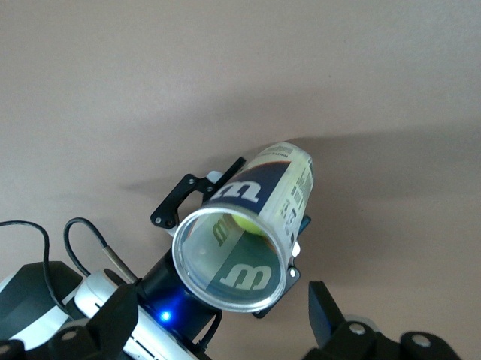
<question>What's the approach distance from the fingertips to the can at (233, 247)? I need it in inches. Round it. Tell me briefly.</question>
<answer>Still 3 inches.</answer>
